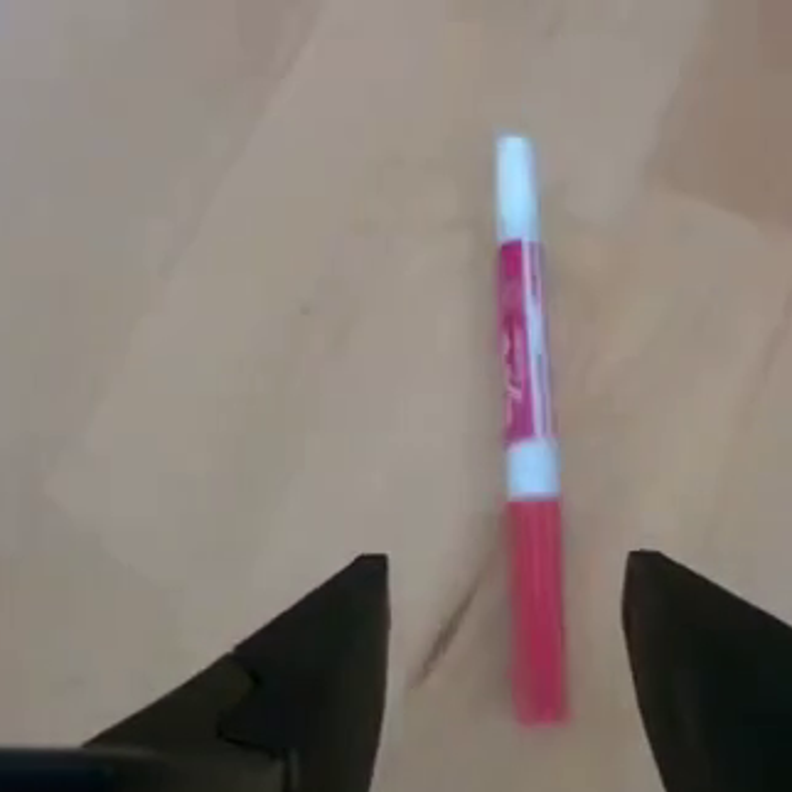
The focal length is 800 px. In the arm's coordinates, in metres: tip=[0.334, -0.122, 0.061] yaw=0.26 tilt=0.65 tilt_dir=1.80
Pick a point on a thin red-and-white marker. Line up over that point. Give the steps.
Thin red-and-white marker: pixel (522, 443)
Spot straight below the gripper: (452, 629)
Offset right in the image ≈ 0.016 m
Offset up in the image ≈ 0.041 m
Image right, in the arm's axes = (cos(yaw), sin(yaw)) = (cos(0.26), sin(0.26)) = (0.966, 0.257)
Image up, in the arm's axes = (-sin(yaw), cos(yaw)) = (-0.257, 0.966)
Move = offset right · image right + offset up · image up = 0.016 · (0.966, 0.257) + 0.041 · (-0.257, 0.966) = (0.005, 0.044) m
Target = tip + move = (0.334, -0.122) + (0.005, 0.044) = (0.339, -0.078) m
Distance to move = √(0.005² + 0.044²) = 0.044 m
Lined up already (within 0.02 m)? 0.044 ≥ 0.02, so no
